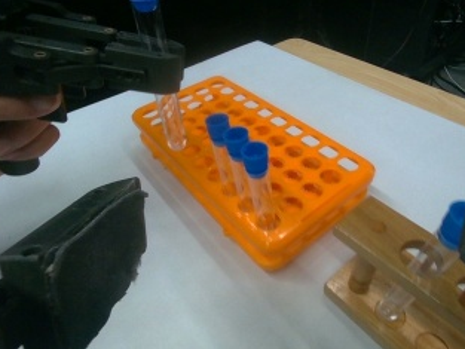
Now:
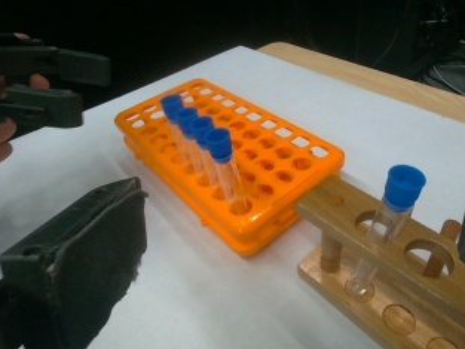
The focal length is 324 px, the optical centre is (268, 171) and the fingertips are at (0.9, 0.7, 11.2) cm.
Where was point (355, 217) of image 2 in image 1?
[400, 246]
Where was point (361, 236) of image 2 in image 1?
[403, 266]
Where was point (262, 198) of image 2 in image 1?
[290, 211]
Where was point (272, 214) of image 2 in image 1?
[301, 231]
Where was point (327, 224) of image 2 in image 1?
[369, 252]
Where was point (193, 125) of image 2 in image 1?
[227, 136]
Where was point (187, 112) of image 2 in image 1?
[218, 119]
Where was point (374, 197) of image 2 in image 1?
[419, 226]
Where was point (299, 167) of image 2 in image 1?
[328, 180]
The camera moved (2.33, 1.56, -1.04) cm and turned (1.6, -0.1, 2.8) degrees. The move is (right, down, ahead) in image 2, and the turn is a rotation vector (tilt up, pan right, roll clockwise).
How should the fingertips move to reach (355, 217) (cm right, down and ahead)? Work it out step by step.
Match in image 1: (400, 246)
Lens distortion: small
Without the rotation = (400, 246) rotated by (-1.6, 0.1, -2.8) degrees = (405, 249)
Shift in x = 405 - 355 = 50 px
Pixels from centre = 405 - 268 = 137 px
Depth = (focal length × move right - pixels from centre × move ahead) / shift = (324 × 2.33 - 137 × (-1.04)) / 50 = (754.92 - (-142.48)) / 50 = 897.4 / 50 = 17.9 cm
Right of the camera = (x - centre x) × depth / focal length = (355 - 268) × 17.9 / 324 = 4.8 cm
Down from the camera = (y - centre y) × depth / focal length = (217 - 171) × 17.9 / 324 = 2.5 cm
From the fingertips = (right, down, depth) - fingertips = (4.8, 2.5, 17.9) - (0.9, 0.7, 11.2) = (3.9, 1.8, 6.7) cm
Between the fingers? no
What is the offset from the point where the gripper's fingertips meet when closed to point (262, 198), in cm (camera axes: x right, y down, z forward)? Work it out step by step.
Match in image 1: (290, 211)
Lens distortion: small
Without the rotation = (290, 211) rotated by (-1.6, 0.1, -2.8) degrees = (293, 219)
Shift in x = 293 - 262 = 31 px
Pixels from centre = 293 - 268 = 25 px
Depth = (focal length × move right - pixels from centre × move ahead) / shift = (324 × 2.33 - 25 × (-1.04)) / 31 = (754.92 - (-26)) / 31 = 780.92 / 31 = 25.2 cm
Right of the camera = (x - centre x) × depth / focal length = (262 - 268) × 25.2 / 324 = -0.5 cm
Down from the camera = (y - centre y) × depth / focal length = (198 - 171) × 25.2 / 324 = 2.1 cm
From the fingertips = (right, down, depth) - fingertips = (-0.5, 2.1, 25.2) - (0.9, 0.7, 11.2) = (-1.4, 1.4, 14.0) cm
Between the fingers? no
